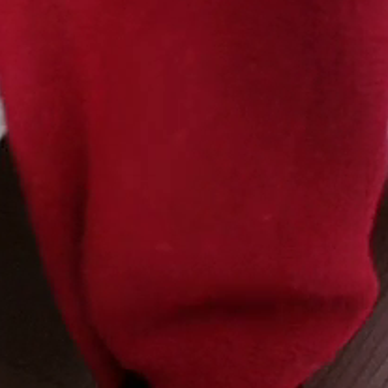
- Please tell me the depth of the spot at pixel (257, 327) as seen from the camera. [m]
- It's about 0.068 m away.
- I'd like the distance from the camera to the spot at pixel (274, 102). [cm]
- Roughly 6.4 cm.
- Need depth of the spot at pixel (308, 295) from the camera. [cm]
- That's 6.8 cm.
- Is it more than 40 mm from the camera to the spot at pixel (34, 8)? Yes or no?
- Yes
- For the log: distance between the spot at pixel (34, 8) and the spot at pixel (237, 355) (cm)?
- Around 4.3 cm, point to point.
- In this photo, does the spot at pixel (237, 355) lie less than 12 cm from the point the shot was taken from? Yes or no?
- Yes
